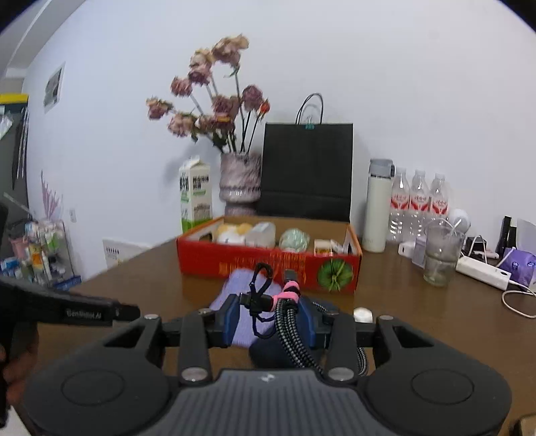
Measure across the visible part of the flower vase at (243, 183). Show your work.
Physical span ≈ 11.8 cm
Opposite edges: (219, 183), (260, 184)
Span in pixels = √((260 − 219)² + (184 − 183)²) = 41 px
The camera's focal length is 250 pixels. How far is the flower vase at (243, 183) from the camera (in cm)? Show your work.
Distance = focal length × physical span / span in pixels = 250 × 11.8 / 41 = 72.0 cm
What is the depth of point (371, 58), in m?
0.559
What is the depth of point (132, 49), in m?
0.778
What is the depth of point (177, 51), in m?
0.733
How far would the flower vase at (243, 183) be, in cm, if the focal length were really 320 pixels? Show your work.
Distance = focal length × physical span / span in pixels = 320 × 11.8 / 41 = 92.1 cm
